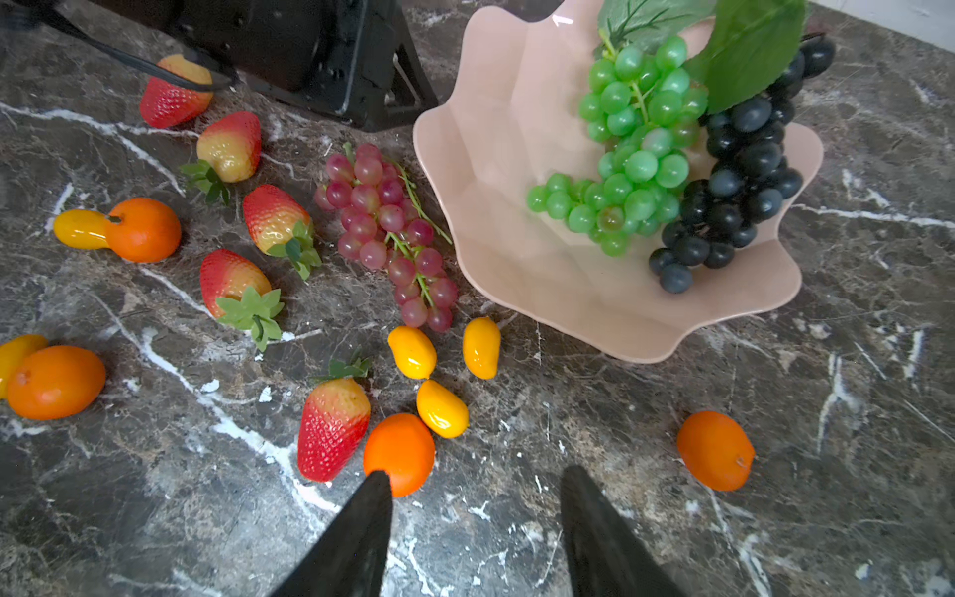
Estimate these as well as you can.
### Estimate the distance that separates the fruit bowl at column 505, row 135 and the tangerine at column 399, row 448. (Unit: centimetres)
Between the fruit bowl at column 505, row 135 and the tangerine at column 399, row 448, the distance is 22.0 cm.

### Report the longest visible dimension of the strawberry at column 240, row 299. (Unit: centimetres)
The true length of the strawberry at column 240, row 299, not its pixel size, is 5.9 cm.

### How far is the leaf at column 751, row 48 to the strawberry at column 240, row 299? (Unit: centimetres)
The distance from the leaf at column 751, row 48 to the strawberry at column 240, row 299 is 33.4 cm.

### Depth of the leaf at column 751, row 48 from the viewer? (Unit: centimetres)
The estimated depth of the leaf at column 751, row 48 from the camera is 18.4 cm.

